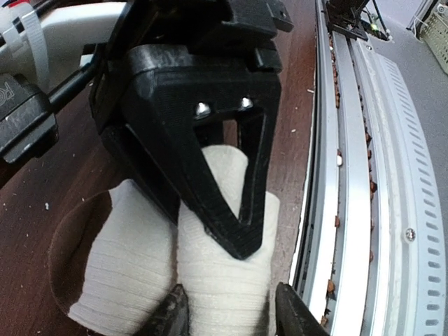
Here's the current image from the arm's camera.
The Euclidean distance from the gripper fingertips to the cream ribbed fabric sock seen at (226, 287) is 0.5 in.
